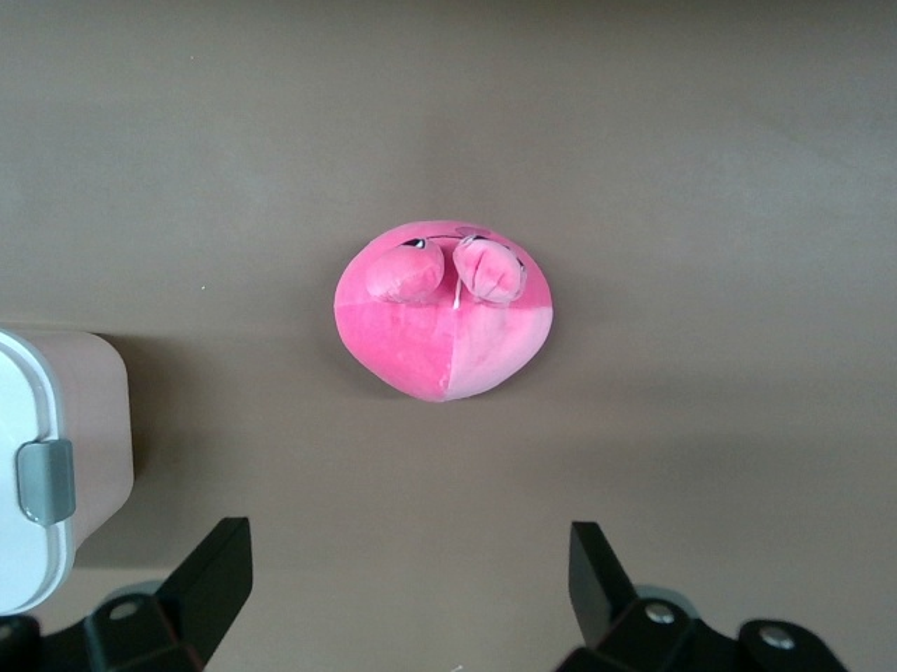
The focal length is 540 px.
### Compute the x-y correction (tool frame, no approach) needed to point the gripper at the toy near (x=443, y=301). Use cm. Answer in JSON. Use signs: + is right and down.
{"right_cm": 0.7, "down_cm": -5.9}

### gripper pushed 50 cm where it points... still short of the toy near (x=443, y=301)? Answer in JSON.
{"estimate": false}

